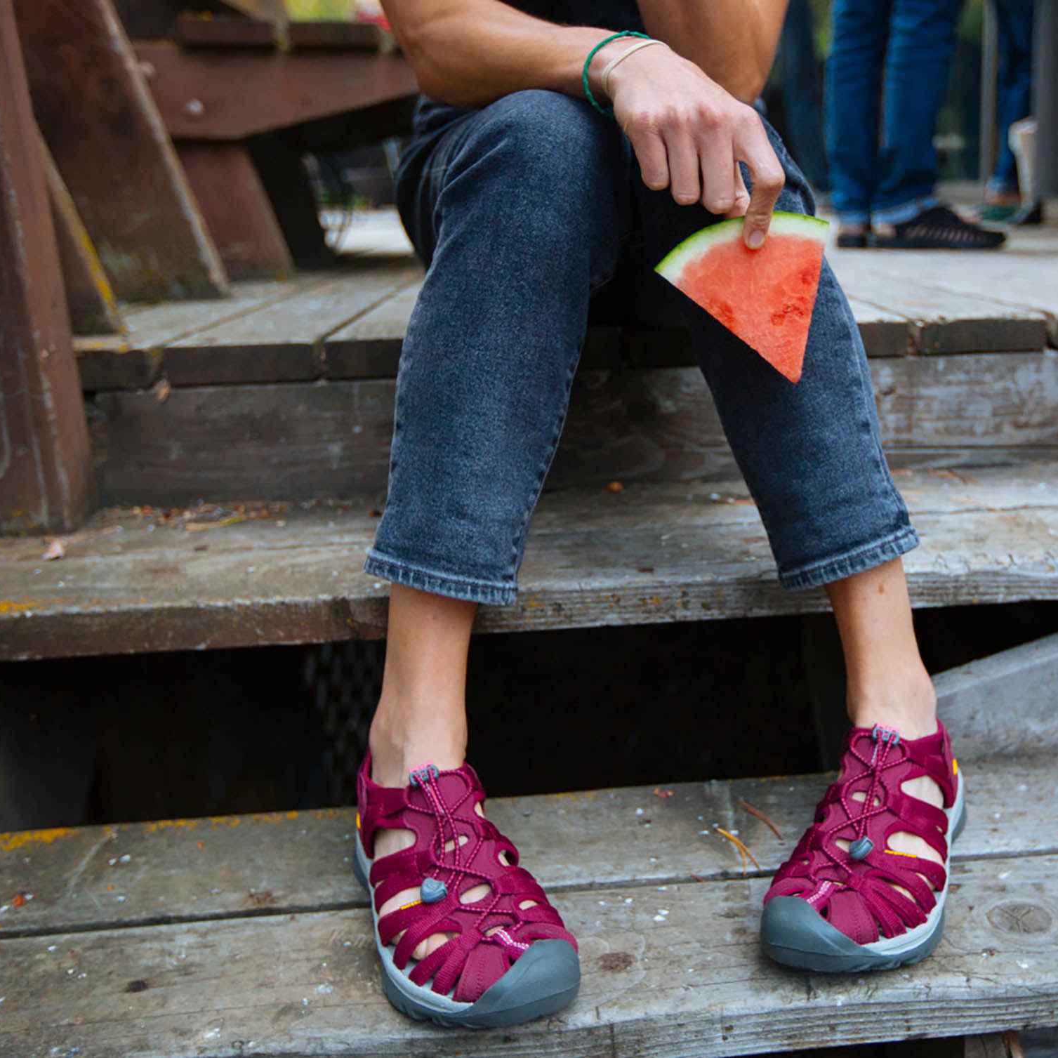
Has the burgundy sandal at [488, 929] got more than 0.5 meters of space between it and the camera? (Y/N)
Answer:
Y
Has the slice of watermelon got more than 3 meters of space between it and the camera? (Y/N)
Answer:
N
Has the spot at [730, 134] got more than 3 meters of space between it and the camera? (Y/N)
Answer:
N
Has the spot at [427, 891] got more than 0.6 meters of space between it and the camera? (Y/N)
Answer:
Y
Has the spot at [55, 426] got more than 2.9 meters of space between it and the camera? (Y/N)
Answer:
N
